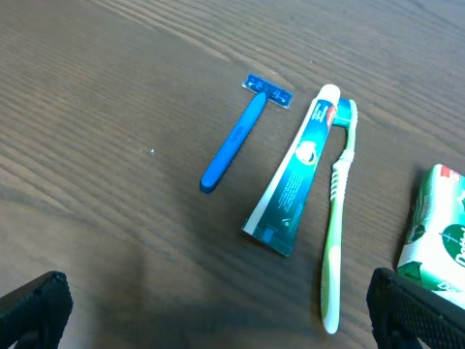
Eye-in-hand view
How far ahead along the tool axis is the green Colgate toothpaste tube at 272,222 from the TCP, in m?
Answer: 0.094 m
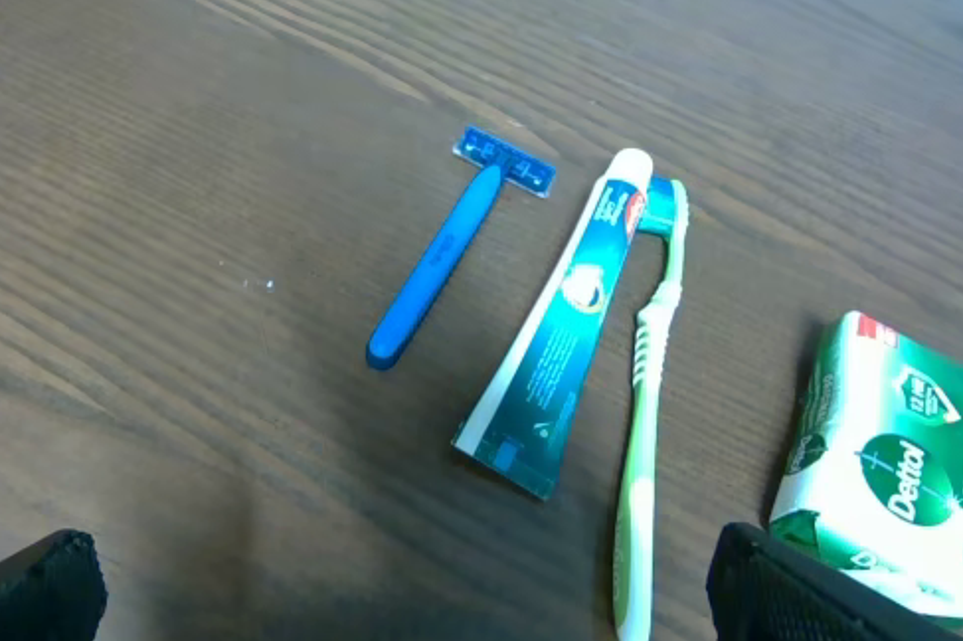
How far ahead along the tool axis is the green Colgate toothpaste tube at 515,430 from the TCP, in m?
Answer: 0.094 m
